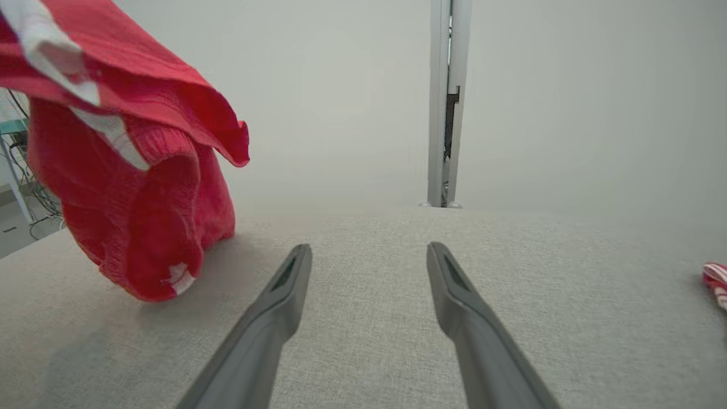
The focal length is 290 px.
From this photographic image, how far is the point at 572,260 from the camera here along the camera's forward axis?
0.277 m

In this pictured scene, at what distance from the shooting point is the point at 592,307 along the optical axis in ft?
0.717

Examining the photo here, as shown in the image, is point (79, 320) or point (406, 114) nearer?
point (79, 320)

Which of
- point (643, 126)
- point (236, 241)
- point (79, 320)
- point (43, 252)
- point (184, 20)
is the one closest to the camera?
point (79, 320)

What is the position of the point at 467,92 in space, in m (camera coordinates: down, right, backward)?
(-0.235, 0.219, -0.618)

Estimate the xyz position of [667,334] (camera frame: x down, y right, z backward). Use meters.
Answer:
(0.094, 0.222, -0.191)

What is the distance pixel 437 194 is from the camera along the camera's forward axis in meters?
0.721

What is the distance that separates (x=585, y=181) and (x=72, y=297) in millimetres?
860

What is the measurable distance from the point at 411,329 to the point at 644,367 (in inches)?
6.03

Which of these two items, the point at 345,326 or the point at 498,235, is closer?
the point at 345,326

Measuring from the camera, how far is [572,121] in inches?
22.78

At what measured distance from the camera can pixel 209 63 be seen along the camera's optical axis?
2.406 feet

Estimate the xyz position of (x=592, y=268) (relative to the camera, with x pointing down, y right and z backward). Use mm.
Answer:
(61, 218, -263)

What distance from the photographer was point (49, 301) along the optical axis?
280 millimetres

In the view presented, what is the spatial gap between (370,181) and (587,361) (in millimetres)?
607

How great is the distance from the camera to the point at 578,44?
1.735 feet

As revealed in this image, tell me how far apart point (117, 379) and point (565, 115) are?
76.3 cm

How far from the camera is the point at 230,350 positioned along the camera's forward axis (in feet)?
0.206

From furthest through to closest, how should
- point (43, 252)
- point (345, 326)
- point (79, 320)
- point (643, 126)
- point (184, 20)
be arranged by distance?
point (184, 20) → point (643, 126) → point (43, 252) → point (79, 320) → point (345, 326)

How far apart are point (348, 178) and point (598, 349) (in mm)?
633

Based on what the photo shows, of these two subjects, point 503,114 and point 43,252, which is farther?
point 503,114

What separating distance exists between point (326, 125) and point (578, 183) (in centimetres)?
58.7

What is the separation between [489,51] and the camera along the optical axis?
22.73 inches
